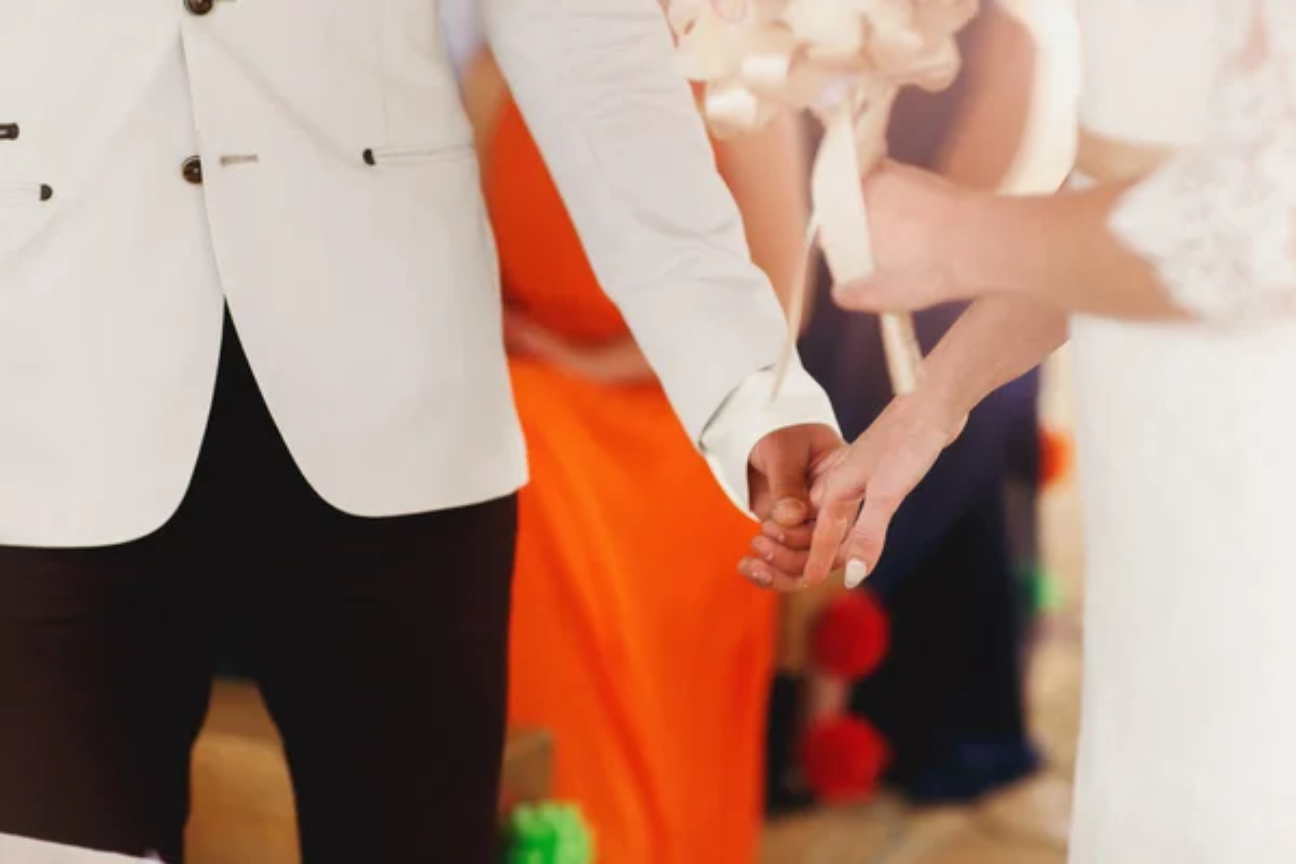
Measure the jacket pocket at (415, 154) to the white shirt cuff at (759, 424), straight line. Answer in feet.
1.1 feet.
